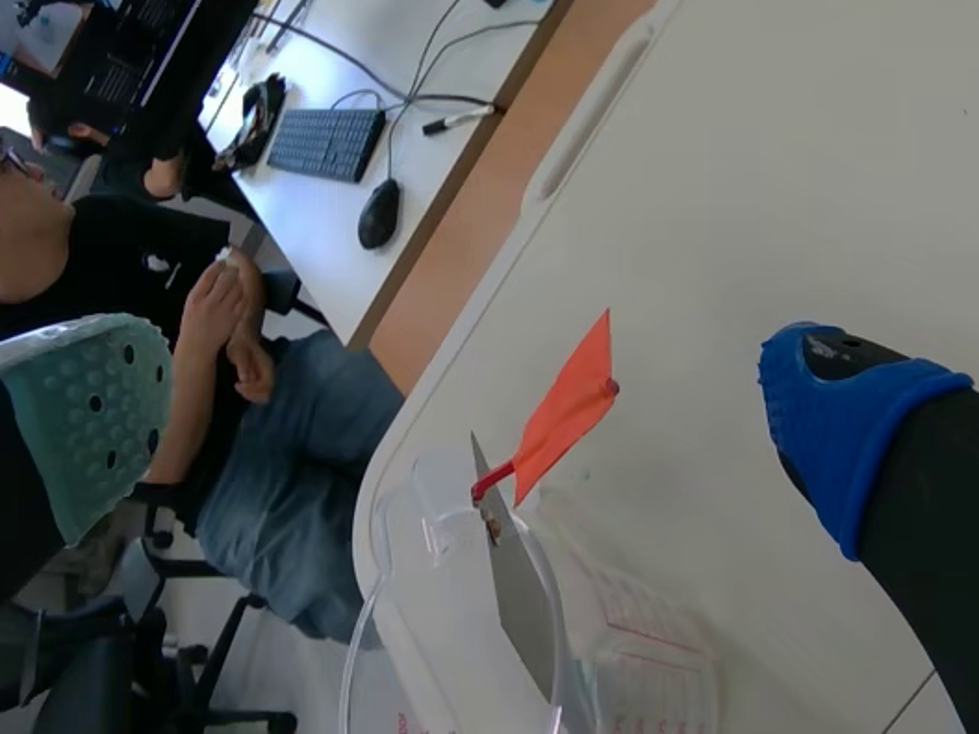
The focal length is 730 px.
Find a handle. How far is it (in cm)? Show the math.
Location: (631, 45)
Opposite edges: (532, 206), (649, 17)
Size in the image = √((649 − 532)² + (206 − 17)²) = 222 px
Actual size ≈ 11.7 cm
Distance = focal length × actual size ÷ size in the image = 730 × 11.7 ÷ 222 = 38.5 cm
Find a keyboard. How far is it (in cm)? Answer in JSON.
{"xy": [319, 143], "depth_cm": 118.6}
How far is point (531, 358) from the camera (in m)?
0.347
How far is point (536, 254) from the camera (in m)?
0.369
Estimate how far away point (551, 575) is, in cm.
18.3
